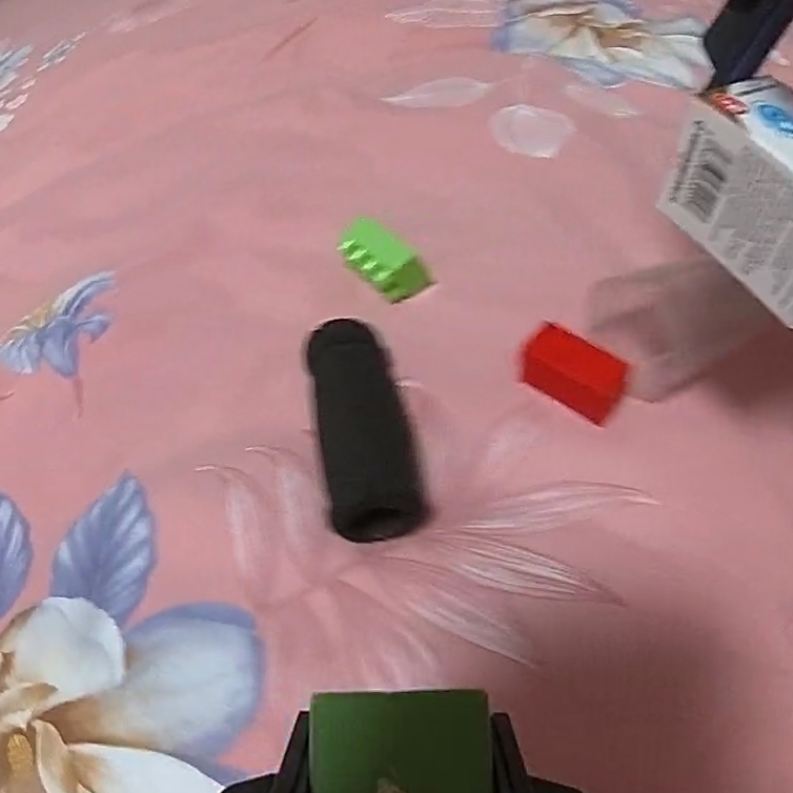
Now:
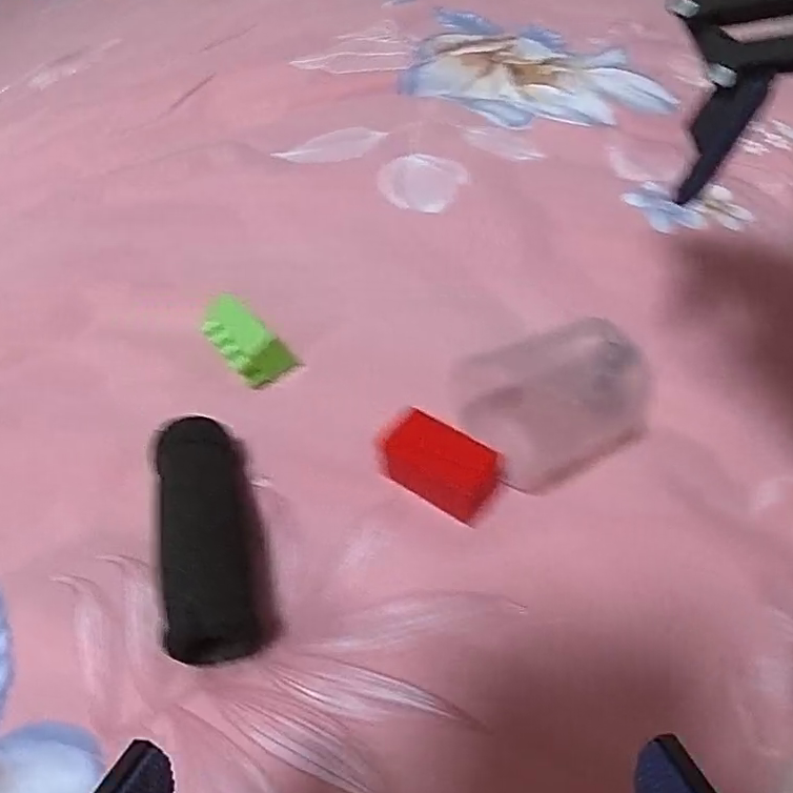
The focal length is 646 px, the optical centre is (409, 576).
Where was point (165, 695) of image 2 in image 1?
[324, 571]
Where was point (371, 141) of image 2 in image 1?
[477, 91]
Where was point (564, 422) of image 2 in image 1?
[677, 344]
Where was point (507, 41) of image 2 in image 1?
[588, 5]
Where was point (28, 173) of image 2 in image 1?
[127, 110]
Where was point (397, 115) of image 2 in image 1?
[497, 68]
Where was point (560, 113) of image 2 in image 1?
[646, 74]
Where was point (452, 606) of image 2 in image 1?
[590, 494]
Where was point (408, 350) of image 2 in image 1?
[534, 276]
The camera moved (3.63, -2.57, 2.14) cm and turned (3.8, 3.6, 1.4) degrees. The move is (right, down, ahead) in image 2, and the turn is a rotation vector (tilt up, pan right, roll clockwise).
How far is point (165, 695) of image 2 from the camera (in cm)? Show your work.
In image 1: (324, 571)
Lens distortion: too large to triangulate
Depth ≈ 20.0 cm
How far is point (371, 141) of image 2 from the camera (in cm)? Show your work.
In image 1: (477, 91)
Lens distortion: too large to triangulate
Depth ≈ 31.5 cm
